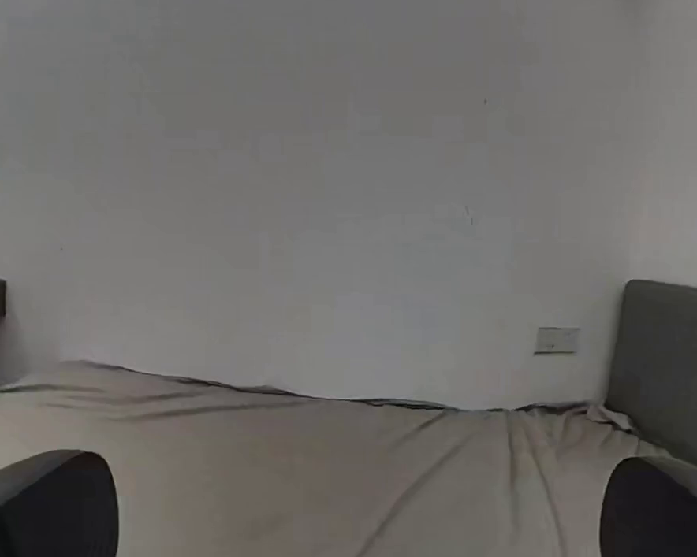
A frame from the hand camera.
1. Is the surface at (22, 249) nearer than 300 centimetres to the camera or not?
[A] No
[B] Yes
B
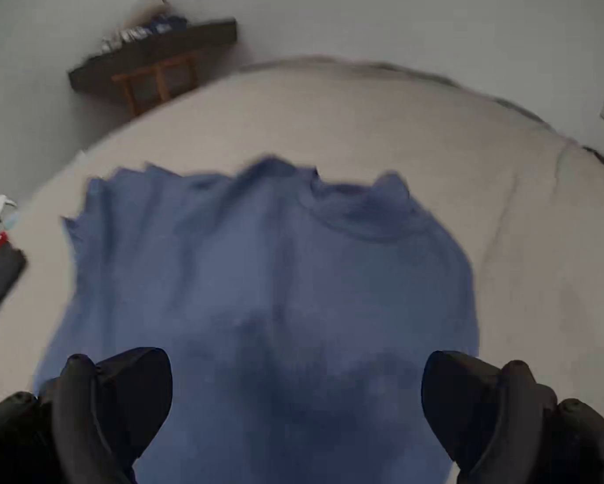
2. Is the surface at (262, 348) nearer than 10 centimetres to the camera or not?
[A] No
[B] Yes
A
